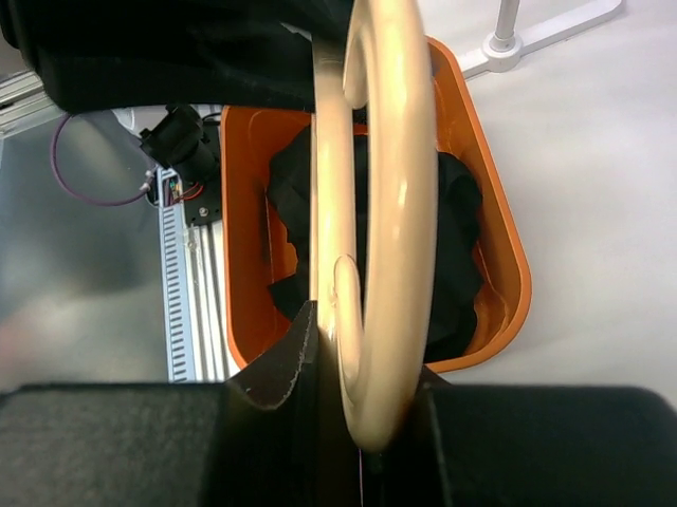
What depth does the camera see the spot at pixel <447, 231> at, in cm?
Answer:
Looks like 39.0cm.
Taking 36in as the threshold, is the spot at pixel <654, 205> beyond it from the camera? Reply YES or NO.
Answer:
NO
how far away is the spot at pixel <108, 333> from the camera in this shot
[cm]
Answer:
Maybe 60.9cm.
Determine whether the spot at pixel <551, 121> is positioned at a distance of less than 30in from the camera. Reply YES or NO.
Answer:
YES
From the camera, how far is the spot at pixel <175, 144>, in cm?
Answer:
It's about 55.6cm away.
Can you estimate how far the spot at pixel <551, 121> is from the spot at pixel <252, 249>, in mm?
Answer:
My estimate is 447mm.
